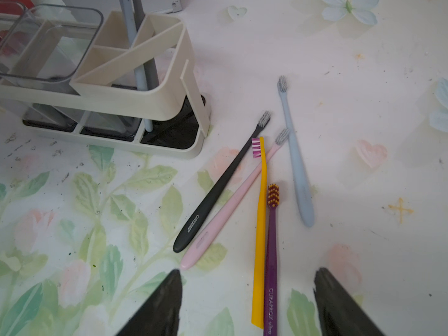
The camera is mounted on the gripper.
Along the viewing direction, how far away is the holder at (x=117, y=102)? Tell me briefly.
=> In camera coordinates, the holder at (x=117, y=102) has a depth of 16.7 centimeters.
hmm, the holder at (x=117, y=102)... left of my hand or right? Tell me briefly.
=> Compared with the jaws, the holder at (x=117, y=102) is off to the left.
